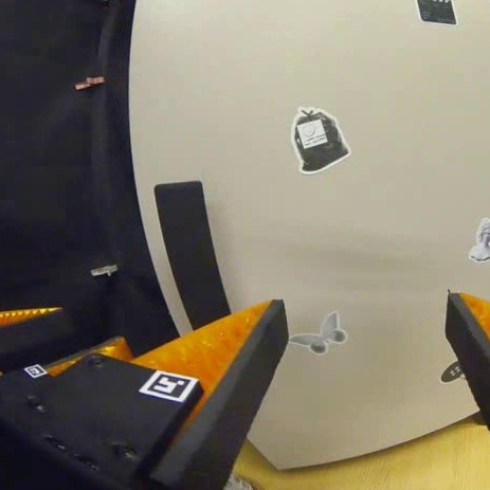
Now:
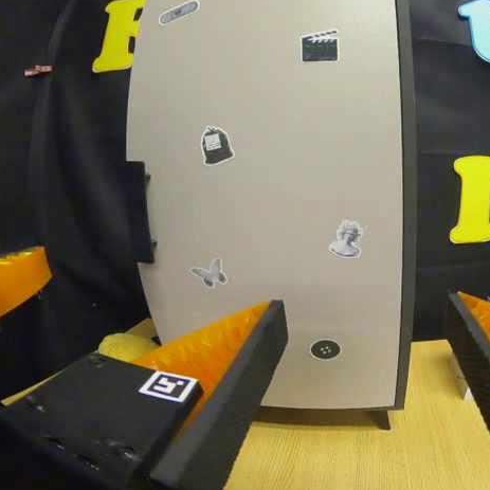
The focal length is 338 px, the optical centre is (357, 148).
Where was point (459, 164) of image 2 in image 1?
out of view
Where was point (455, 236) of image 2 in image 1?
out of view
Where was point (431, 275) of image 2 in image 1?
out of view
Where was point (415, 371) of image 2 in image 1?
out of view
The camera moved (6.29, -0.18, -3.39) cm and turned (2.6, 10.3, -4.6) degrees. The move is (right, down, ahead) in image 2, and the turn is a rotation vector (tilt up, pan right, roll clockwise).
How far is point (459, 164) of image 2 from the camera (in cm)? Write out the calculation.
In image 1: out of view, so can't triangulate
Depth by eye ~ 91.7 cm
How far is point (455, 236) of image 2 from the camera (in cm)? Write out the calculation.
In image 1: out of view, so can't triangulate
Depth by eye ~ 91.0 cm
